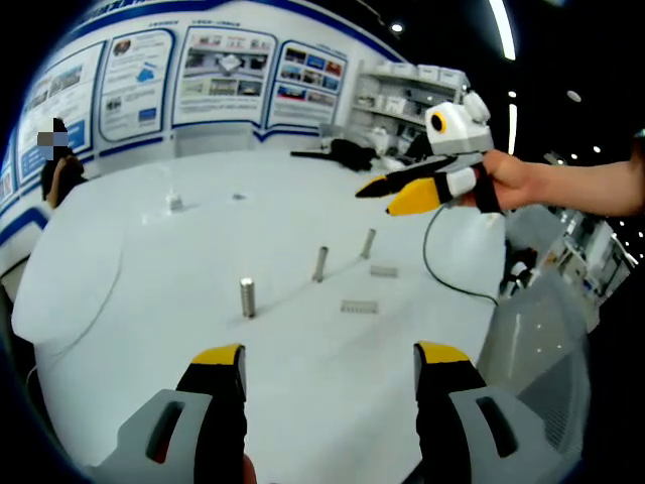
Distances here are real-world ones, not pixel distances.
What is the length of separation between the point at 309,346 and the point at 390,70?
315.1 cm

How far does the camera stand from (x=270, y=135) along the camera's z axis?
2.095 metres

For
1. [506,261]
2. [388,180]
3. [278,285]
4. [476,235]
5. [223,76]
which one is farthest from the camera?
[223,76]

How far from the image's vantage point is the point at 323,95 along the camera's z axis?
2145 mm

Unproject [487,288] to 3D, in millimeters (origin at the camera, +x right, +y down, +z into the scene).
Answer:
(373, 97, 386)

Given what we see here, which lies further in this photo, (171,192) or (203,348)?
(171,192)

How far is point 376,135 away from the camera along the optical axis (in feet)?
7.764

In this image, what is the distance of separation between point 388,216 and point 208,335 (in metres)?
0.525

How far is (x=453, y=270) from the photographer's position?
16.47 inches

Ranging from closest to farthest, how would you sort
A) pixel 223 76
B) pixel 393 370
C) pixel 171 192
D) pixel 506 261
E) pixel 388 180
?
pixel 393 370, pixel 388 180, pixel 171 192, pixel 506 261, pixel 223 76

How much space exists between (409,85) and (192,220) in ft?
10.161

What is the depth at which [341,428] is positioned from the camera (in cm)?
15.1

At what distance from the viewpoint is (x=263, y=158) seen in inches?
34.15

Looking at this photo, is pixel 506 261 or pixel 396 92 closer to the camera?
pixel 506 261

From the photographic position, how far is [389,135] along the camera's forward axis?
2.290 meters

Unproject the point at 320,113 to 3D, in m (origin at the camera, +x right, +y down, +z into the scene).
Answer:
(-0.066, -1.670, 2.308)

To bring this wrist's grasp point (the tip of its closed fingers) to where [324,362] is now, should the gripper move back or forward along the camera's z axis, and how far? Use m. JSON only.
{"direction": "forward", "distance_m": 0.097}

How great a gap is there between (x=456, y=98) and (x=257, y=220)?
2359 mm

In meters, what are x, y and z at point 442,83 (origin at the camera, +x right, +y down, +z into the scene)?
(1.293, -1.814, 1.581)

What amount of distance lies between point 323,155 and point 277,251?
81.6cm

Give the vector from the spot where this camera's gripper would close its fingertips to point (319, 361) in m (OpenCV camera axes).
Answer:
(-0.010, 0.068, 0.097)

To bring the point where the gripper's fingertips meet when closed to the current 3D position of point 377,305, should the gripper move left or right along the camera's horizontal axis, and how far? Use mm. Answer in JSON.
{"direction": "right", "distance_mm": 72}

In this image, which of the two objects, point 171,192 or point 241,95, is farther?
point 241,95

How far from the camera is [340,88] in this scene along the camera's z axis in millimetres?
2216

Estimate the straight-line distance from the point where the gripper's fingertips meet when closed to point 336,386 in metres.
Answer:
0.116

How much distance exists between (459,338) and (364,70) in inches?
127.84

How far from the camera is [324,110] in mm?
2301
